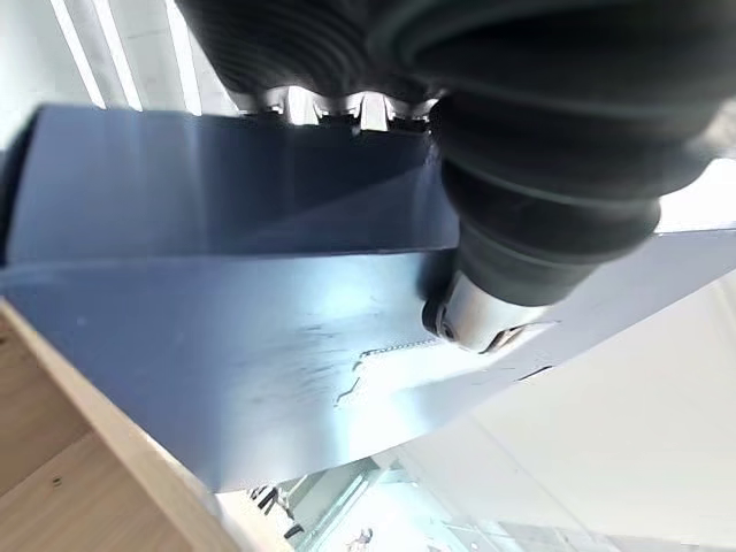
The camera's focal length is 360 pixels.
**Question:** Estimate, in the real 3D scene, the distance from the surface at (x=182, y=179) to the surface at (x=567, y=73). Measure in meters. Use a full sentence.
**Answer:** distance from the surface at (x=182, y=179) to the surface at (x=567, y=73) is roughly 0.087 meters

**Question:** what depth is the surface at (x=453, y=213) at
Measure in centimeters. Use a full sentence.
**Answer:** The depth of the surface at (x=453, y=213) is 10.5 centimeters.

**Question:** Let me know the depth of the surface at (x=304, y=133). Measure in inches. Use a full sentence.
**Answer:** The depth of the surface at (x=304, y=133) is 4.3 inches.

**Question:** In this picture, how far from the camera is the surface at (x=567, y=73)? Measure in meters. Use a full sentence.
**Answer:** The surface at (x=567, y=73) sits 0.048 meters from the camera.

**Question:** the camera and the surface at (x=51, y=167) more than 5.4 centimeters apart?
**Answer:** yep

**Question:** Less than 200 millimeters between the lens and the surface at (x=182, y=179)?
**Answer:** yep

